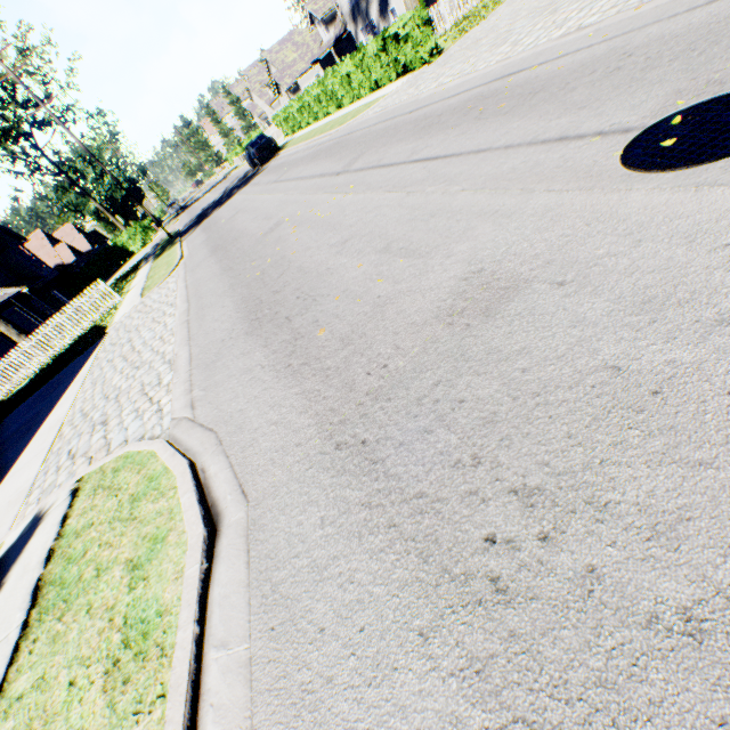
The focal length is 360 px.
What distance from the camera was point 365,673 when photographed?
171 centimetres

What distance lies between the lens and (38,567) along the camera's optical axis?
13.0ft

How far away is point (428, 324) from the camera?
3.26 metres

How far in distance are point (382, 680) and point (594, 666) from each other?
885 mm

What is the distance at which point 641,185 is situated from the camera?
9.68ft

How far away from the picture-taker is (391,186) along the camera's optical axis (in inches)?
257

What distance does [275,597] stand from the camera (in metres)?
2.23

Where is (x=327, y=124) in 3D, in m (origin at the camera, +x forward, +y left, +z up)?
(19.75, 2.01, 12.99)

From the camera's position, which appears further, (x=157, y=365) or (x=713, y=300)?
(x=157, y=365)

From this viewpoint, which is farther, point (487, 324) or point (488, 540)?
point (487, 324)

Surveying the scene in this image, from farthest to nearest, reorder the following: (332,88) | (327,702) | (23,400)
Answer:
(332,88), (23,400), (327,702)

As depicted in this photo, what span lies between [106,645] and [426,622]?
2462mm

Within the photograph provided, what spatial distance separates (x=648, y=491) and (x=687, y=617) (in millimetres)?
466

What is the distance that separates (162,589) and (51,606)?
160 centimetres

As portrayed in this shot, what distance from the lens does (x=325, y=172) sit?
36.1 ft

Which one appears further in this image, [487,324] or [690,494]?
[487,324]

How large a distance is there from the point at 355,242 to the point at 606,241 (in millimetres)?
3596

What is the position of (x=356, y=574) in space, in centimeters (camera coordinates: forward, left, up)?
(205, 5, -118)

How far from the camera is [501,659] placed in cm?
148

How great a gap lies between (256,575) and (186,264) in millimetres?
14181

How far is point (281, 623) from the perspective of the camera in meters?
2.10

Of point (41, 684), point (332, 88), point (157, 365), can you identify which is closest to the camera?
point (41, 684)

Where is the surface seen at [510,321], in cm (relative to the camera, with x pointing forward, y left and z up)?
(274, -109, 33)
